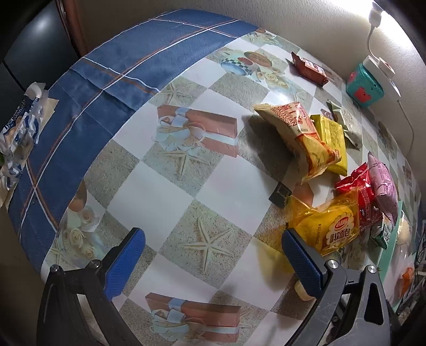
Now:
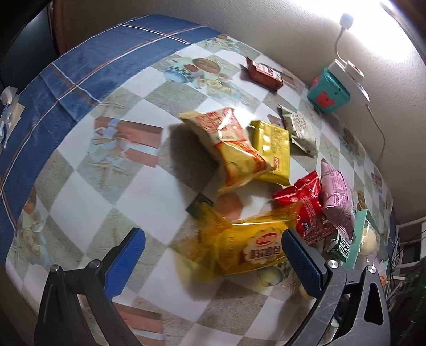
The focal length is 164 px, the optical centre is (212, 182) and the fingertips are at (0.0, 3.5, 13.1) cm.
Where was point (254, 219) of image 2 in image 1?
[328, 206]
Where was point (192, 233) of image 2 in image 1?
[275, 222]
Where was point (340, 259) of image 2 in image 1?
[382, 246]
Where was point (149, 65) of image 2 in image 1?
[203, 56]
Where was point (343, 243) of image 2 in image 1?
[385, 230]
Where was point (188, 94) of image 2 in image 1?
[251, 86]
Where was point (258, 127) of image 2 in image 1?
[319, 121]
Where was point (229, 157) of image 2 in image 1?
[310, 149]
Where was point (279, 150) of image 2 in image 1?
[338, 143]
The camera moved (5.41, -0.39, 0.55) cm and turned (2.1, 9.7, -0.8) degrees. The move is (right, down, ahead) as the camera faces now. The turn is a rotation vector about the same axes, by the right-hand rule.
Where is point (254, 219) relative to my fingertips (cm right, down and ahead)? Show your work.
Same point in image 1: (328, 206)
Lens distortion: too large to triangulate
Depth by eye ≈ 15.0 cm
Right of the camera ≈ 4.1 cm
Down from the camera ≈ 3.4 cm
From the fingertips = (right, down, depth) - fingertips = (4.1, 3.4, 15.0) - (0.0, 3.5, 13.1) = (4.1, -0.1, 1.9) cm
Between the fingers? no
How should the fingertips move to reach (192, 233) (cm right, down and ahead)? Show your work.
Same point in image 1: (275, 222)
Lens distortion: too large to triangulate
Depth by eye ≈ 15.0 cm
Right of the camera ≈ -1.9 cm
Down from the camera ≈ 4.8 cm
From the fingertips = (right, down, depth) - fingertips = (-1.9, 4.8, 15.0) - (0.0, 3.5, 13.1) = (-1.9, 1.3, 1.9) cm
Between the fingers? no
